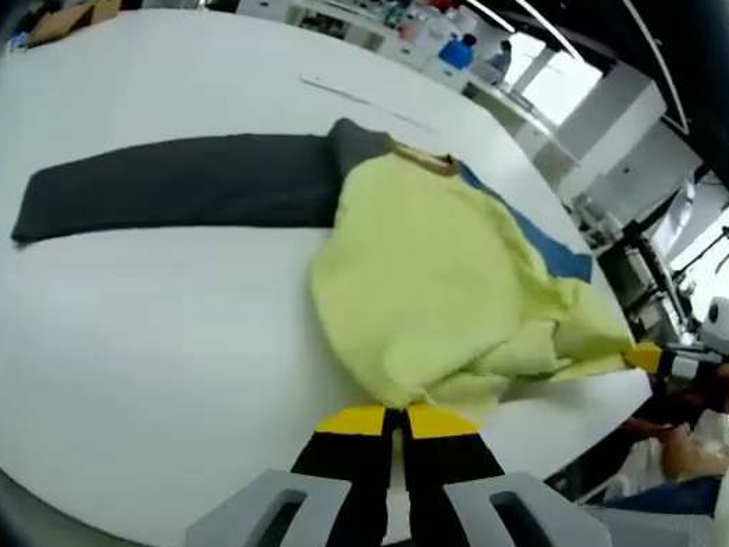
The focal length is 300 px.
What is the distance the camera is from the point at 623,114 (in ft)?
7.694

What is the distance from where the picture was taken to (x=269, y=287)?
18.8 centimetres

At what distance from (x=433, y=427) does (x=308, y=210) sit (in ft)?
0.652

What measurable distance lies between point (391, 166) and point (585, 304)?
0.274 metres

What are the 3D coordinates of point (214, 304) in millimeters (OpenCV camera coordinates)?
(-92, 18, 164)

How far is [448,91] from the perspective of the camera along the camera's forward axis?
3.009ft

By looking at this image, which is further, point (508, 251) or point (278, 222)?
point (508, 251)

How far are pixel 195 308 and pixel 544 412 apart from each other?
0.300m

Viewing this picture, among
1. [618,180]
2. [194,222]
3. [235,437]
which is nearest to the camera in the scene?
[235,437]

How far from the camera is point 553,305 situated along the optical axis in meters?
0.262

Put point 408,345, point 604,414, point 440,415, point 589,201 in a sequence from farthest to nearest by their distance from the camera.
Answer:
1. point 589,201
2. point 604,414
3. point 408,345
4. point 440,415

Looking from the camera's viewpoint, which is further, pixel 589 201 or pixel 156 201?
pixel 589 201

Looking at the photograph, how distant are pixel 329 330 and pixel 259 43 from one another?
671 mm

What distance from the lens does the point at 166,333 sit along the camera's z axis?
0.459ft

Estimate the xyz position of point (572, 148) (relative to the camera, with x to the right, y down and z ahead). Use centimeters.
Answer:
(290.7, -183.0, 316.6)

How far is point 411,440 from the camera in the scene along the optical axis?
8.2 centimetres

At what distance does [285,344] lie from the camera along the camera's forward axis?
17.1 cm

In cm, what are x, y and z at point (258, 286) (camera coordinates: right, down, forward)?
(-7.0, 0.8, 18.5)

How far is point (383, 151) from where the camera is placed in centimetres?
35.1

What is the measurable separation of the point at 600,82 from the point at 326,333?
202.19 inches

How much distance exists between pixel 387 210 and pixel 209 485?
25.4 centimetres

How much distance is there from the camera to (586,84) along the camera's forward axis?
3.131 metres

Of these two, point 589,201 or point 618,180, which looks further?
point 618,180
